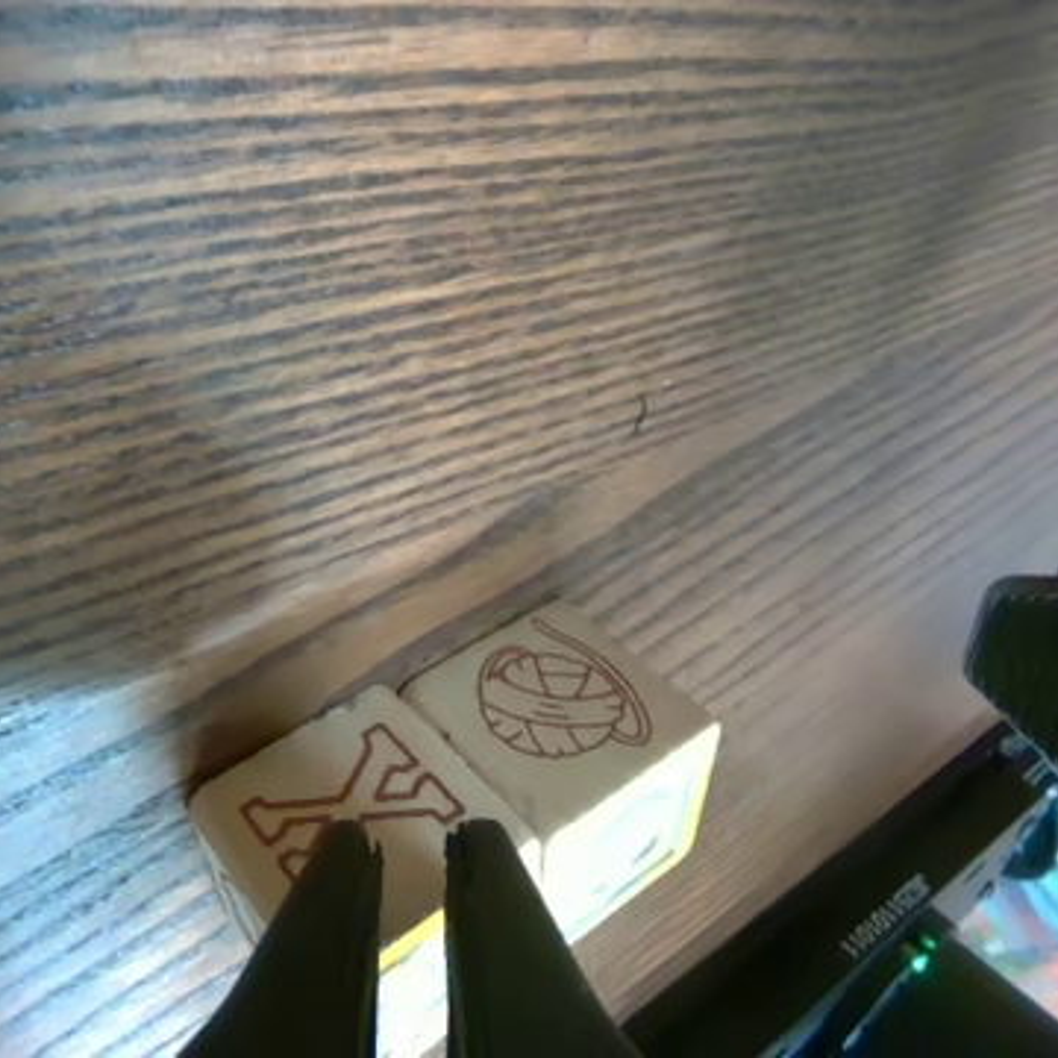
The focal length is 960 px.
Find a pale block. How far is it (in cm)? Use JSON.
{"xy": [571, 730], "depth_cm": 12.1}
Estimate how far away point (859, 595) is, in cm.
21.2
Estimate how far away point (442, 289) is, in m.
0.099
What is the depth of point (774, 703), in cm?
21.4
